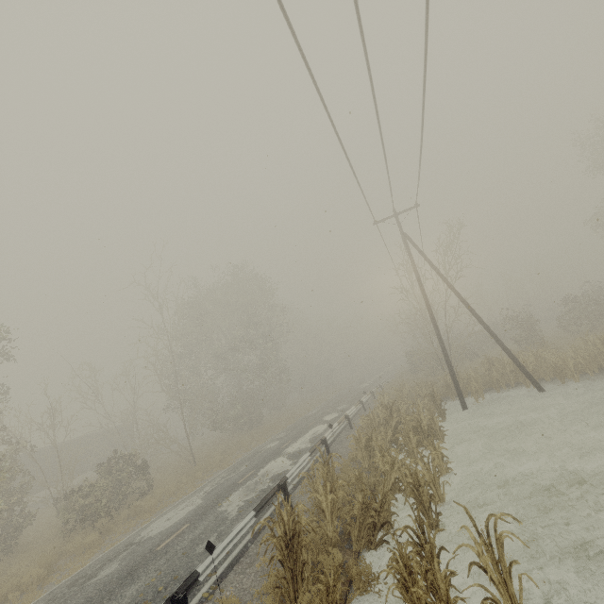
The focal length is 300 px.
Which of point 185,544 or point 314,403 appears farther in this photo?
point 314,403

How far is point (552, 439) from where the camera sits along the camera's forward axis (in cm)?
1070

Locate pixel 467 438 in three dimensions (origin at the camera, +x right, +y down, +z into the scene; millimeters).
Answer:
(7263, 5980, 13242)

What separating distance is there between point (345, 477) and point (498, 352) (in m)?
25.5

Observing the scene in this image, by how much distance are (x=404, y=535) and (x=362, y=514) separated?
5.61 ft

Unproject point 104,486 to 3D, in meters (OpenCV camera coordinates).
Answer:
(-11.02, 10.28, 16.83)

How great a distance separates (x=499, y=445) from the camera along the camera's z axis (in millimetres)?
11555

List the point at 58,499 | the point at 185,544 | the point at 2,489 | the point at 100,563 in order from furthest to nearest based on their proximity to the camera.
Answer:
the point at 58,499, the point at 2,489, the point at 100,563, the point at 185,544

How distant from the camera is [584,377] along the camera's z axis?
15625 mm

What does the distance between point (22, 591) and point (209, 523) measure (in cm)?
748

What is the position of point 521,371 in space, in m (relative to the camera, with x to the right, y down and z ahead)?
(11.55, 3.65, 15.90)

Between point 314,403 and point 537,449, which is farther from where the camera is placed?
point 314,403

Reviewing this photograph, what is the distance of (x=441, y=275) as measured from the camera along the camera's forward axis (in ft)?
58.2

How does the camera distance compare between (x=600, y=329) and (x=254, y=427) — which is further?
(x=254, y=427)

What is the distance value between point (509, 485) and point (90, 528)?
64.1ft

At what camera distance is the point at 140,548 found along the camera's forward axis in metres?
11.0

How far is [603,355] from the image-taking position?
1583 centimetres

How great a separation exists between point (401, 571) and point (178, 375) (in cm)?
2845

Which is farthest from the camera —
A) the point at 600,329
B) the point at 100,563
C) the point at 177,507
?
the point at 600,329

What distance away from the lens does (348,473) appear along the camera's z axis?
1138 cm

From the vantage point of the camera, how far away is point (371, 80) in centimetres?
795

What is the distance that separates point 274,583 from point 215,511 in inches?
265
